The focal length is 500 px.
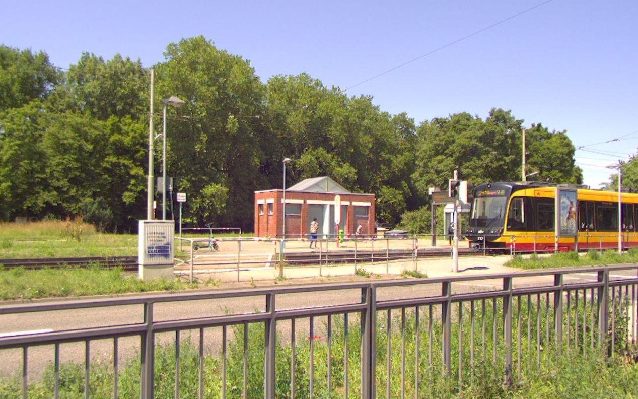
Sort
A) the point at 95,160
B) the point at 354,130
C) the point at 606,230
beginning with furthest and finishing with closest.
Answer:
1. the point at 354,130
2. the point at 95,160
3. the point at 606,230

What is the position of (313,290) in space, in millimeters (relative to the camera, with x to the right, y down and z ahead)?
(-140, 2018, 11416)

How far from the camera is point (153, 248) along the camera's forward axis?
11.1 metres

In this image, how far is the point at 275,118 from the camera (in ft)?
221

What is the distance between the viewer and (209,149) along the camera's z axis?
62898 mm

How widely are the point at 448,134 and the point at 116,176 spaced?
41195 mm

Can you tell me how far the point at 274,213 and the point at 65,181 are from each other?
2444 centimetres

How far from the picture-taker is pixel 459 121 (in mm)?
67480

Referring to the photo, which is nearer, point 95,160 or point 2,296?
point 2,296

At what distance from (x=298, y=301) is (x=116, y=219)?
4469cm

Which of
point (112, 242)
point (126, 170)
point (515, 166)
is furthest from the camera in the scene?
point (515, 166)

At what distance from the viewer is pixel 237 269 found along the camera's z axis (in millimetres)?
13826

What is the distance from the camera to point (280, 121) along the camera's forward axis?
75694 millimetres

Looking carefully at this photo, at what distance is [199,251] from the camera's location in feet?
68.0

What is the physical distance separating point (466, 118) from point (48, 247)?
59.6 meters

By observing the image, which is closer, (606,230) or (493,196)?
(493,196)

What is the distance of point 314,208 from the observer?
34496mm

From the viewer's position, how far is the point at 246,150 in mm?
58731

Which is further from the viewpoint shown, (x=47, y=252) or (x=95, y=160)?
(x=95, y=160)

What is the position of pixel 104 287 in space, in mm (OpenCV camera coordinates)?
(-4473, 1755, 9897)

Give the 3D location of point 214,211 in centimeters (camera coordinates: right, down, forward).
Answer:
(-1189, 128, 5510)

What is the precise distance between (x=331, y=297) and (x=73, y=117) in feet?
147

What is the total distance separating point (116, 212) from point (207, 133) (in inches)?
528
